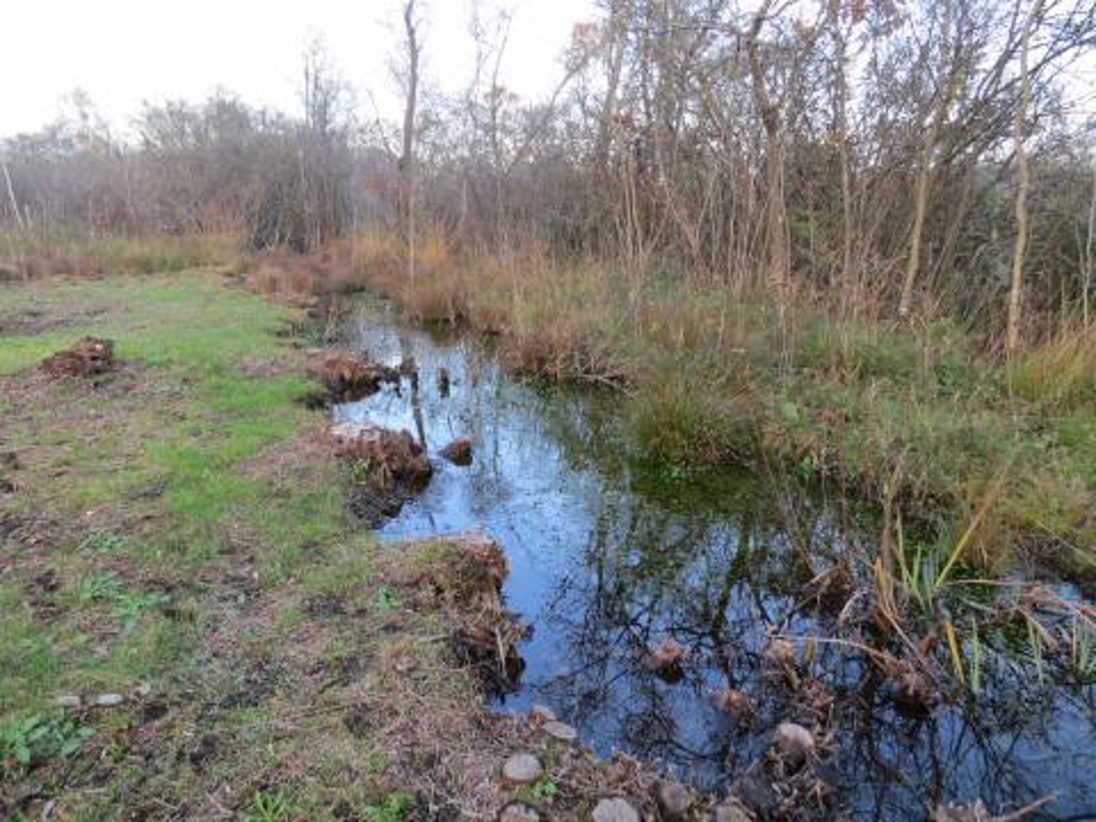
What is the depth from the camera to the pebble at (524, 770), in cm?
190.0
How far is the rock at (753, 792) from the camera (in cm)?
195.8
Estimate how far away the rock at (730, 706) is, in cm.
237.1
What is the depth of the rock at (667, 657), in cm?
267.4
